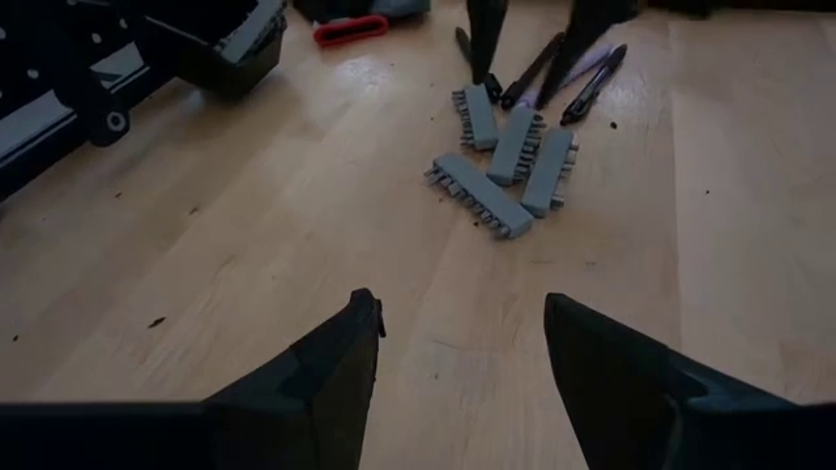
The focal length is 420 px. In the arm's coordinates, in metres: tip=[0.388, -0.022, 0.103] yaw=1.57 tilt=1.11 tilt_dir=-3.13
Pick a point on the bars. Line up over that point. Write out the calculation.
Bars: at (503, 165)
Going straight down, the gripper lands at: (452, 445)
Offset right in the picture ≈ 0.044 m
Offset up in the picture ≈ 0.175 m
Picture right, in the arm's axes = (cos(yaw), sin(yaw)) = (cos(1.57), sin(1.57)) = (0.001, 1.000)
Picture up, in the arm's axes = (-sin(yaw), cos(yaw)) = (-1.000, 0.001)
Move = offset right · picture right + offset up · picture up = 0.044 · (0.001, 1.000) + 0.175 · (-1.000, 0.001) = (-0.175, 0.044) m
Target = tip + move = (0.388, -0.022) + (-0.175, 0.044) = (0.213, 0.022) m
Distance to move = √((-0.175)² + 0.044²) = 0.180 m
Lined up already (within 0.02 m)? 0.180 ≥ 0.02, so no
